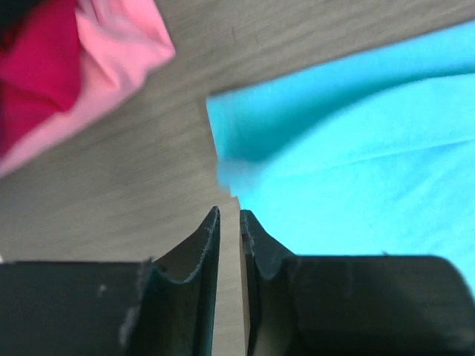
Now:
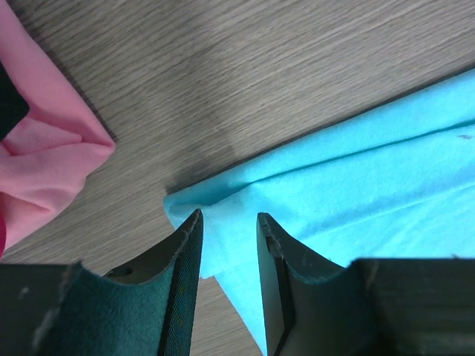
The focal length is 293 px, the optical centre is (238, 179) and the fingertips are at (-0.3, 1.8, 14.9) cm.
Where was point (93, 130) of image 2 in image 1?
[161, 34]
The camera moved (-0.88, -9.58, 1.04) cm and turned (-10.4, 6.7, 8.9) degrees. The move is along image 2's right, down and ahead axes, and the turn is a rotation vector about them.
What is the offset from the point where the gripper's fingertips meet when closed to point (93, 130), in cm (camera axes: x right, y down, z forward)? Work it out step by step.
Match in image 1: (161, 34)
Lens distortion: small
Corrected for the turn = (161, 34) rotated by (10.4, -6.7, -8.9) degrees = (81, -29)
Parallax in y = -29 - 130 = -159 px
Pixels from centre = -29 - 179 = -208 px
Depth = (focal length * move down - pixels from centre * move ahead) / parallax = (293 * (-9.58) - (-208) * 1.04) / (-159) = (-2806.94 - (-216.32)) / (-159) = -2590.62 / (-159) = 16.3 cm
Right of the camera = (x - centre x) * depth / focal length = (93 - 238) * 16.3 / 293 = -8.1 cm
Down from the camera = (y - centre y) * depth / focal length = (130 - 179) * 16.3 / 293 = -2.7 cm
From the fingertips = (right, down, depth) - fingertips = (-8.1, -2.7, 16.3) - (-0.3, 1.8, 14.9) = (-7.8, -4.5, 1.4) cm
Between the fingers? no
